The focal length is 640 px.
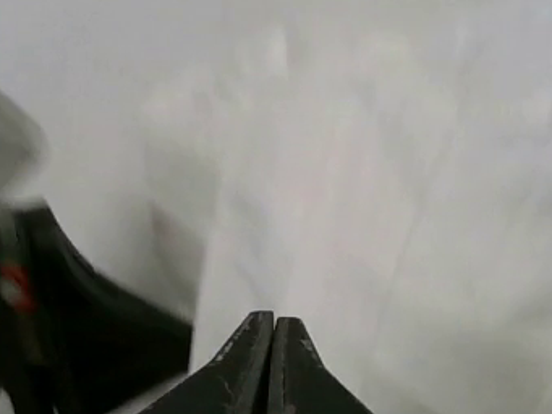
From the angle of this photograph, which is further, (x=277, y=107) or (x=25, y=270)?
(x=277, y=107)

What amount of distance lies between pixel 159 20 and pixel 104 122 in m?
0.07

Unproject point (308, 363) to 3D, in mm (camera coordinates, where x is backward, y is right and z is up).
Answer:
(-110, 6, -28)

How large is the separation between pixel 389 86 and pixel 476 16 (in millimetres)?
50

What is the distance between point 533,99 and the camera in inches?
10.73

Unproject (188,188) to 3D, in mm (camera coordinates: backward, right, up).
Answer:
(-373, -50, 10)

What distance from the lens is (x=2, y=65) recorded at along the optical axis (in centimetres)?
48.7

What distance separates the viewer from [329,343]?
0.897 ft

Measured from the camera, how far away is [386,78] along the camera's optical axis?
1.023 ft

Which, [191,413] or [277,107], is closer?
[191,413]

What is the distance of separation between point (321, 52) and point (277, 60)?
0.03 m

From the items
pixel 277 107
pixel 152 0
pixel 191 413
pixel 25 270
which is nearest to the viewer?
pixel 191 413

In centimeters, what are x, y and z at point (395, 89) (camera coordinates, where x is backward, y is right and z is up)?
(-30.8, 5.8, 5.6)

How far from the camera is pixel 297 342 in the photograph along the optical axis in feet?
0.41

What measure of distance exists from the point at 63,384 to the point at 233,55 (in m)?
0.20

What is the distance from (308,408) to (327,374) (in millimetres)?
16

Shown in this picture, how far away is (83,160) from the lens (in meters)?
0.43

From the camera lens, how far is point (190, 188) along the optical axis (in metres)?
0.37

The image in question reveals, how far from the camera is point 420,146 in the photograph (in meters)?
0.29

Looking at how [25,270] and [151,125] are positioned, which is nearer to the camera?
[25,270]

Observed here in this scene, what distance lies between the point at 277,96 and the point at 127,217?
4.92 inches

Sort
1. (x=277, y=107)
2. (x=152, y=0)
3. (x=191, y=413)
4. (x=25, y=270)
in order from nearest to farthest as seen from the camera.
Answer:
1. (x=191, y=413)
2. (x=25, y=270)
3. (x=277, y=107)
4. (x=152, y=0)

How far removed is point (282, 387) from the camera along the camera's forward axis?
0.10 metres
